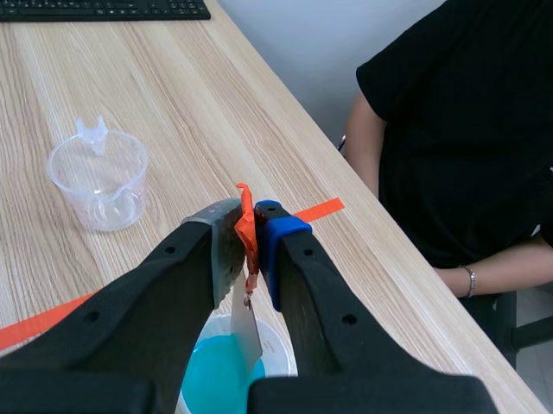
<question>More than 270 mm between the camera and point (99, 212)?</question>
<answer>yep</answer>
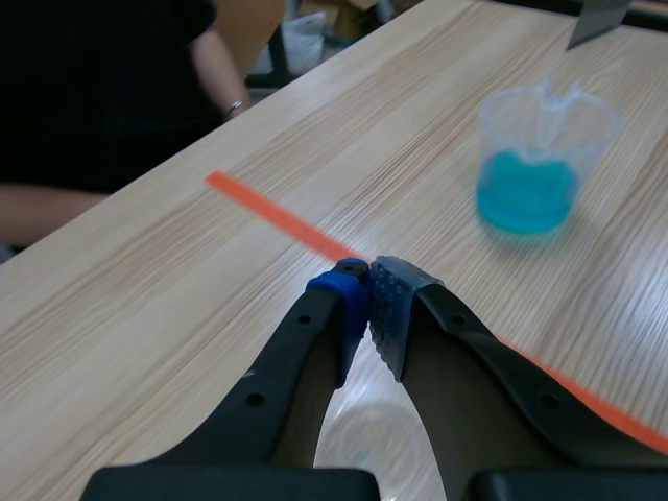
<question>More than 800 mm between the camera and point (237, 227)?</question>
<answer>nope</answer>
